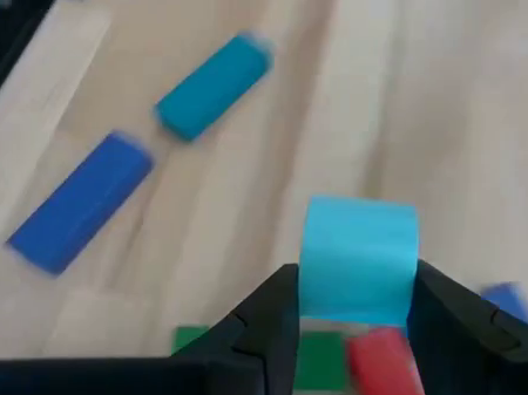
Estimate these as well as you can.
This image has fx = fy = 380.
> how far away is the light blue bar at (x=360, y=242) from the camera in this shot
about 9.6 cm
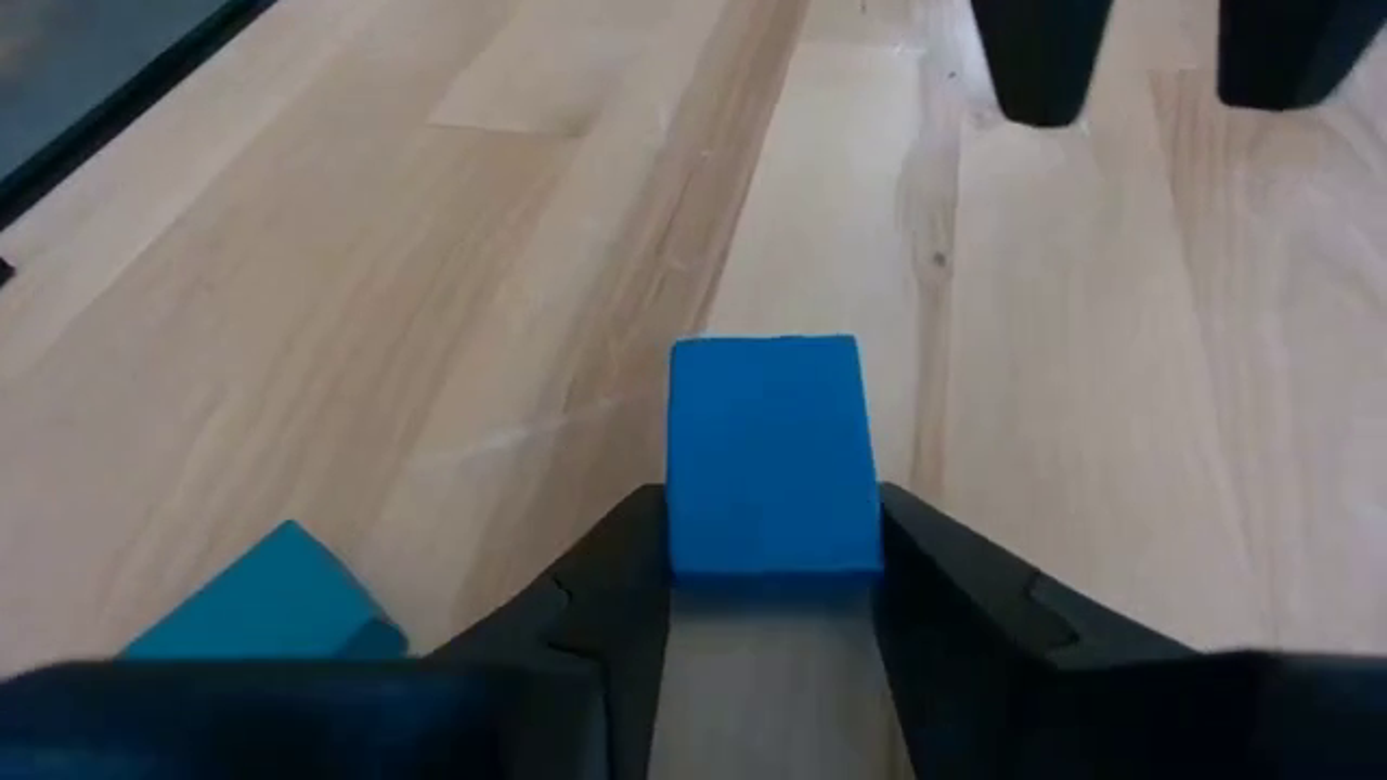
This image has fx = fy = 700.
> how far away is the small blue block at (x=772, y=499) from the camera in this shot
about 9.5 cm
